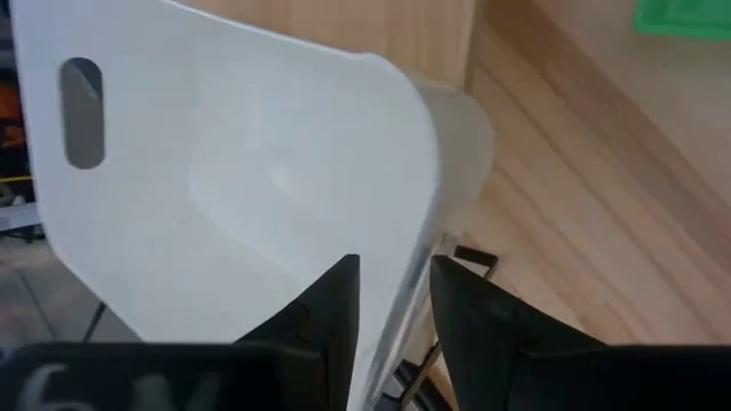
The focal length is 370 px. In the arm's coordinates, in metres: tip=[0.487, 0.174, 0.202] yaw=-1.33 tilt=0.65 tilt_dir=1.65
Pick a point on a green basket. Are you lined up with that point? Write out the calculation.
Green basket: pixel (697, 18)
Spot straight below the gripper: (548, 180)
Error right in the picture ≈ 0.065 m
Error up in the picture ≈ 0.096 m
Picture right, in the arm's axes = (cos(yaw), sin(yaw)) = (cos(-1.33), sin(-1.33)) = (0.238, -0.971)
Picture up, in the arm's axes = (-sin(yaw), cos(yaw)) = (0.971, 0.238)
Move = error right · picture right + error up · picture up = 0.065 · (0.238, -0.971) + 0.096 · (0.971, 0.238) = (0.109, -0.040) m
Target = tip + move = (0.487, 0.174) + (0.109, -0.040) = (0.596, 0.134) m
Distance to move = √(0.109² + (-0.040)²) = 0.116 m
Lined up (within 0.02 m)? 0.116 ≥ 0.02, so no
